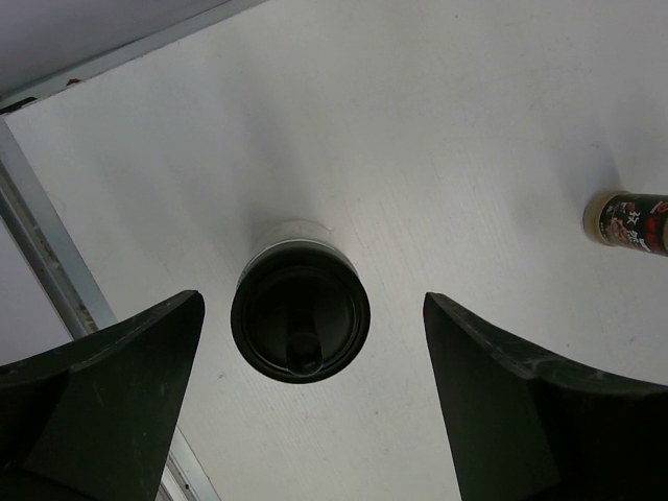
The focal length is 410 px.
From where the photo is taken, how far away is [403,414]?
31.2cm

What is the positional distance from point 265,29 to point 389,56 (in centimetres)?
8.1

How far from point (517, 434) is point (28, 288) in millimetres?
302

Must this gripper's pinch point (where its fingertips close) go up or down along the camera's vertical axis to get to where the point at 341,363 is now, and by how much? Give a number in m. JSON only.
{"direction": "down", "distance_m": 0.030}

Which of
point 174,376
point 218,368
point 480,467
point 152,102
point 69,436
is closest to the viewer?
point 69,436

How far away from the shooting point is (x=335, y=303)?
0.562 feet

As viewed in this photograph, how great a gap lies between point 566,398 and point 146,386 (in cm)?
9.4

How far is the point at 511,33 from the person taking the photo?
26.7 cm

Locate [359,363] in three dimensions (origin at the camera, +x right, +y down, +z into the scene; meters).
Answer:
(0.025, 0.080, 0.301)

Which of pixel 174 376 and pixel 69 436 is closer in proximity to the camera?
pixel 69 436

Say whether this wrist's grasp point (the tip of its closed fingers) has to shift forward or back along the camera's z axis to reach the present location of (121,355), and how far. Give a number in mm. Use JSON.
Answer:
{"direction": "back", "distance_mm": 57}

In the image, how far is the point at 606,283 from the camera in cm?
30.5

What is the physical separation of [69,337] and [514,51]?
35.5 cm

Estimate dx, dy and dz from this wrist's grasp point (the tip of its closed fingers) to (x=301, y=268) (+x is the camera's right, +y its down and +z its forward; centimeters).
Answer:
(-0.5, -1.1, 2.0)

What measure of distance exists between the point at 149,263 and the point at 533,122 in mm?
279

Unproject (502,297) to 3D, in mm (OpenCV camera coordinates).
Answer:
(130, 32, 301)

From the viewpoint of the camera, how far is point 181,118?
0.260 metres

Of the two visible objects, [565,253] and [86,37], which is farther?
[565,253]

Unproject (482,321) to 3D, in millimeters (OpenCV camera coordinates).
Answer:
(43, 18, 112)

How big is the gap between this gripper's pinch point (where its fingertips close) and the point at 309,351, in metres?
0.019

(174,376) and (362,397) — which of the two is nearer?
(174,376)

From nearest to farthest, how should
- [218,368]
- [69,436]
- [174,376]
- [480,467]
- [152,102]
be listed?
[69,436] < [480,467] < [174,376] < [152,102] < [218,368]

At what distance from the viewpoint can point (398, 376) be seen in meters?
0.306

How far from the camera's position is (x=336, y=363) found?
17.5 cm

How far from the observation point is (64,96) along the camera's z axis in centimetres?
25.2

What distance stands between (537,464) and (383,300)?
223mm

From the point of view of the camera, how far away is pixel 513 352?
0.292 feet
